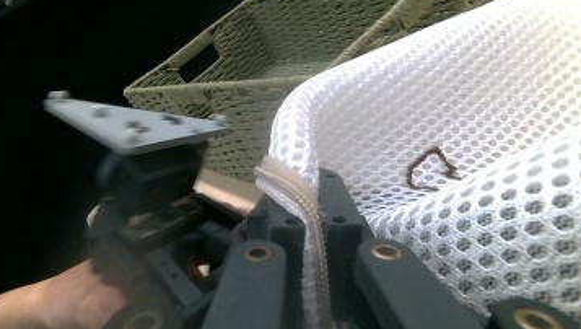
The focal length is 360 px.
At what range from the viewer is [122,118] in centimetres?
17.6

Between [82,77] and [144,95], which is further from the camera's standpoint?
[82,77]

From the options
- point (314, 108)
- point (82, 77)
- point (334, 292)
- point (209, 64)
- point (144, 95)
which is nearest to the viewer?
point (334, 292)

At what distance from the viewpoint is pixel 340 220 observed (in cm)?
8.3

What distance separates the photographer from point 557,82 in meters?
0.209

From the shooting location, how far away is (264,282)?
6.1cm

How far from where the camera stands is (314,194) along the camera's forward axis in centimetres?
9.3

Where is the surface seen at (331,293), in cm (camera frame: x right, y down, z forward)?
(1.0, 3.1, 8.3)

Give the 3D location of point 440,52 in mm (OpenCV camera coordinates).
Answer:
(77, -57, 188)

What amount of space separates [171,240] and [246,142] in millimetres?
155

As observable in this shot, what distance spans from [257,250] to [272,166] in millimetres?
30

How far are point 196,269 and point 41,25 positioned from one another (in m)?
1.131

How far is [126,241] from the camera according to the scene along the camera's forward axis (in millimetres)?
178

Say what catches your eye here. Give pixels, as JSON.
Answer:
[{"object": "white mesh bag", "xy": [495, 144]}]

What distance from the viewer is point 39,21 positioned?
985mm

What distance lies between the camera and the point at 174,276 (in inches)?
6.94

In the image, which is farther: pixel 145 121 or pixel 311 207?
pixel 145 121
